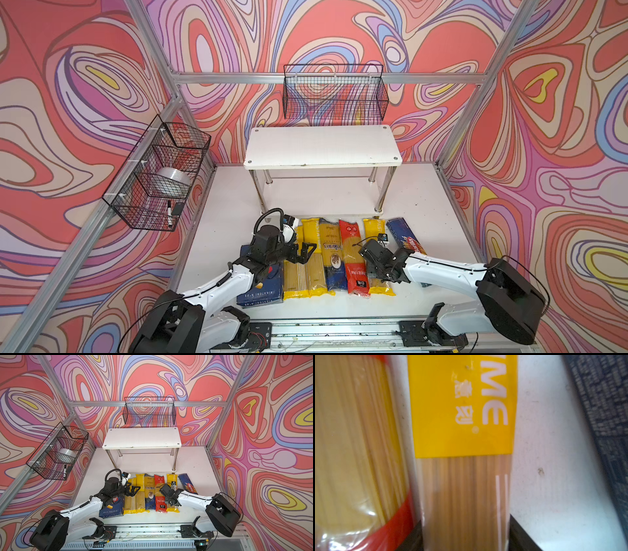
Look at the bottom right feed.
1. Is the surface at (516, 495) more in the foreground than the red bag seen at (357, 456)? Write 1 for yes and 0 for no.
0
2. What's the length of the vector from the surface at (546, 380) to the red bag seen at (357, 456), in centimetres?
About 15 cm apart.
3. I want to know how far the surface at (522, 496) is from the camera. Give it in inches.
The camera is 4 in from the surface at (522, 496).
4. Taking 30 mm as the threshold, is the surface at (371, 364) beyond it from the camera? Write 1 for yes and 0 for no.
1
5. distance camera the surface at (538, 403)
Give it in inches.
It's roughly 4 in from the lens.
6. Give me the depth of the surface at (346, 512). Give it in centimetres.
About 7 cm from the camera.
